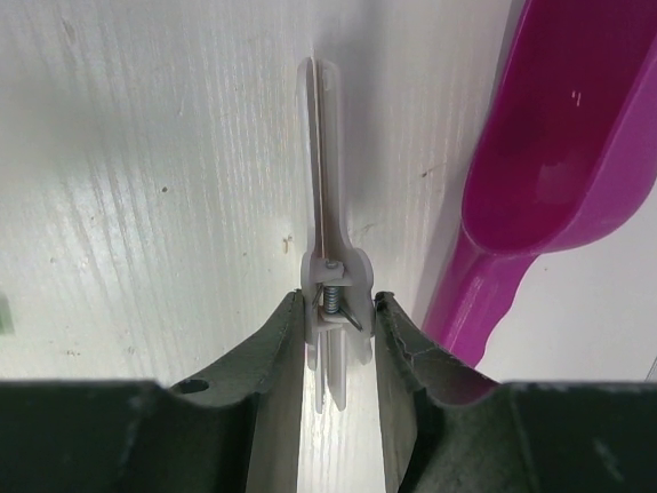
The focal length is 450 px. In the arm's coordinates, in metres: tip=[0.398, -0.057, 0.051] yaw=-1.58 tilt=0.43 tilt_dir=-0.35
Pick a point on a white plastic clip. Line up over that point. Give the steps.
White plastic clip: at (336, 269)
Where the gripper would land: (341, 298)
Gap right in the picture: about -0.001 m
Gap up in the picture: about 0.009 m
Picture right, in the arm's axes = (cos(yaw), sin(yaw)) = (cos(-1.58), sin(-1.58)) = (-0.009, -1.000)
Picture up, in the arm's axes = (-sin(yaw), cos(yaw)) = (1.000, -0.009)
Move = gap right * picture right + gap up * picture up = -0.001 * (-0.009, -1.000) + 0.009 * (1.000, -0.009) = (0.009, 0.001) m
Target = tip + move = (0.398, -0.057) + (0.009, 0.001) = (0.407, -0.056) m
Distance to move = sqrt(0.009^2 + 0.001^2) = 0.009 m
Lined up before moving (within 0.02 m)? 0.009 < 0.02, so yes
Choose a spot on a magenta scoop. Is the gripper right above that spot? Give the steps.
Magenta scoop: at (569, 151)
Where the gripper would land: (341, 298)
Gap right in the picture: about 0.069 m
Gap up in the picture: about 0.050 m
Picture right, in the arm's axes = (cos(yaw), sin(yaw)) = (cos(-1.58), sin(-1.58)) = (-0.009, -1.000)
Picture up, in the arm's axes = (-sin(yaw), cos(yaw)) = (1.000, -0.009)
Move = gap right * picture right + gap up * picture up = 0.069 * (-0.009, -1.000) + 0.050 * (1.000, -0.009) = (0.049, -0.069) m
Target = tip + move = (0.398, -0.057) + (0.049, -0.069) = (0.447, -0.126) m
Distance to move = sqrt(0.049^2 + (-0.069)^2) = 0.085 m
Lined up (within 0.02 m)? 0.085 >= 0.02, so no
